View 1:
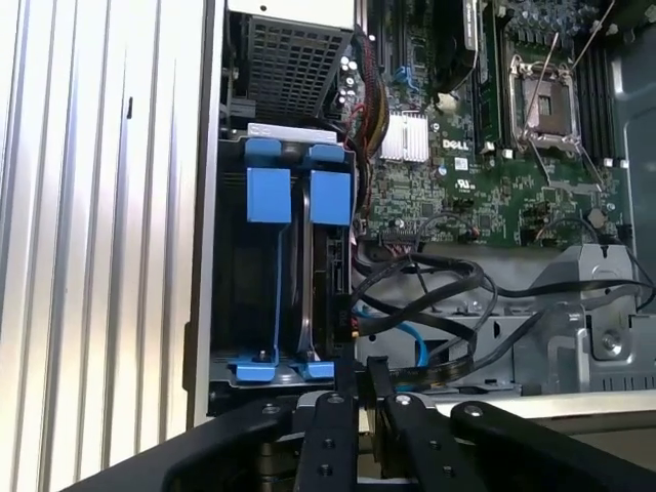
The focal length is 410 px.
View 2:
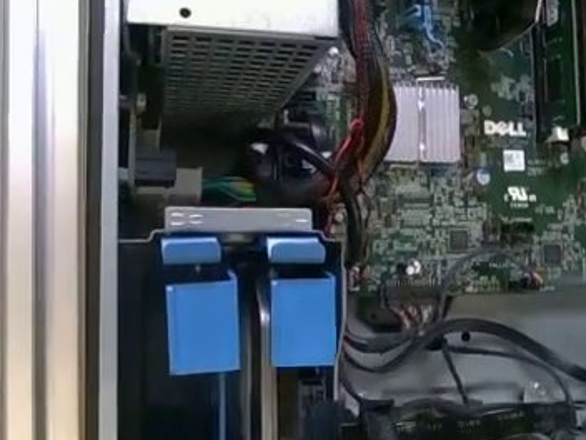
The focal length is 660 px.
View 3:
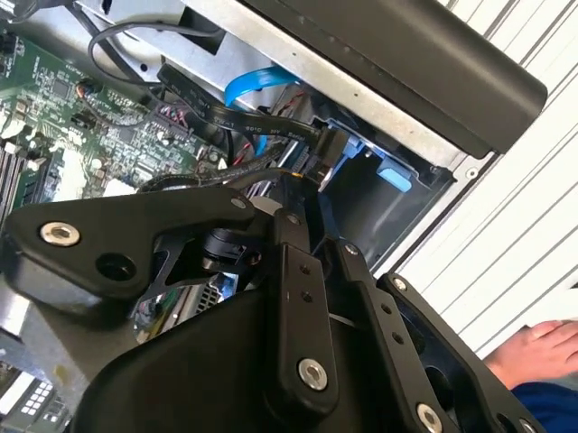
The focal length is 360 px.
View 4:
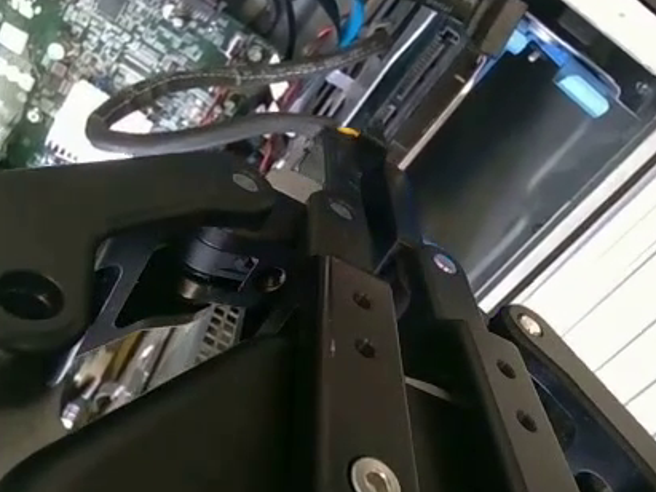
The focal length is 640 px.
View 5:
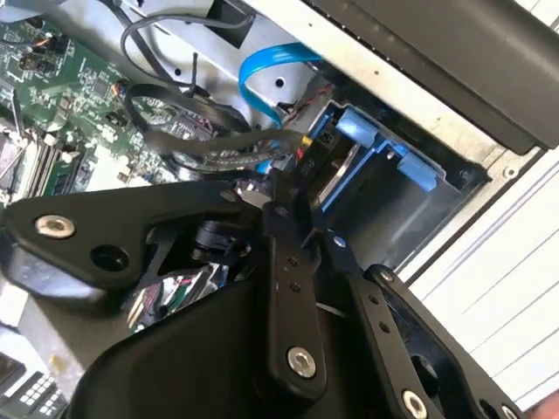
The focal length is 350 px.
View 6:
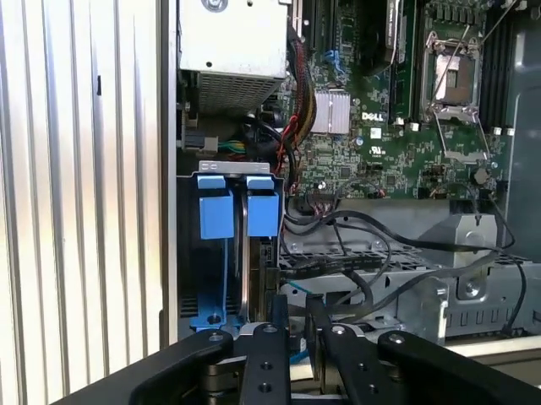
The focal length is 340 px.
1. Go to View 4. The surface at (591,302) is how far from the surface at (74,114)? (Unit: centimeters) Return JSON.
{"answer_cm": 32.8}
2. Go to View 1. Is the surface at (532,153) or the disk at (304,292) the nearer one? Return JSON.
{"answer": "disk at (304,292)"}
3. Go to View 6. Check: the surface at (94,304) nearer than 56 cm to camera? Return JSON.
{"answer": true}
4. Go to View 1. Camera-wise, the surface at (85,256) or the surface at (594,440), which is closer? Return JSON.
{"answer": "surface at (594,440)"}
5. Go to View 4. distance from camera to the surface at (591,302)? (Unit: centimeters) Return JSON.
{"answer_cm": 40.4}
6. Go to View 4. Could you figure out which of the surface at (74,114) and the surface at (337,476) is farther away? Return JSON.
{"answer": "surface at (74,114)"}
